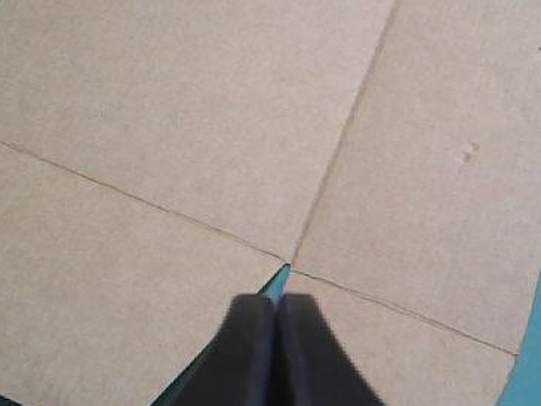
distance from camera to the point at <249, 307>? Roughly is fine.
Roughly 11cm.
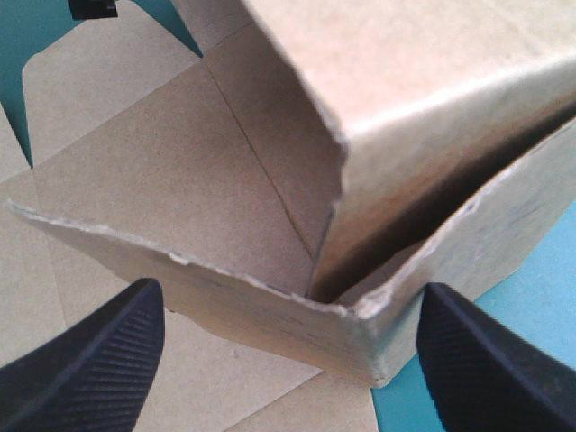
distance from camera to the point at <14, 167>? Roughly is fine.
Roughly 40cm.
